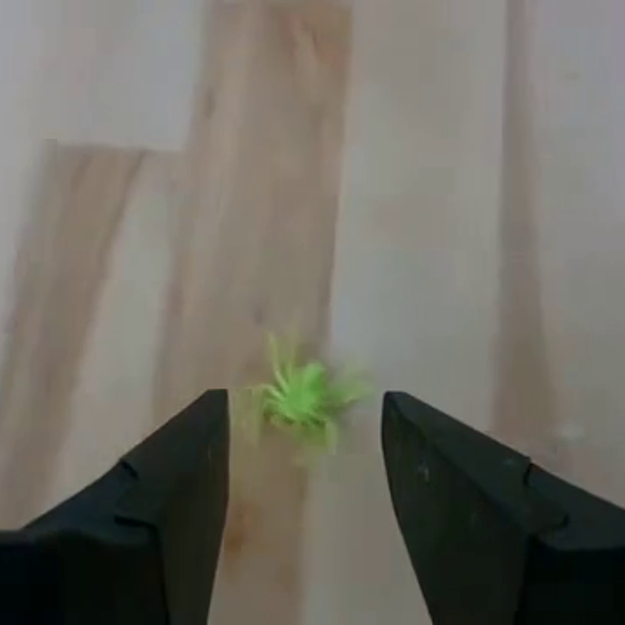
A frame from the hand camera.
Is the separation between the tiny yellow-green spidery decoration and the tool tip below 0.025m?
A. No
B. Yes
=> A. No
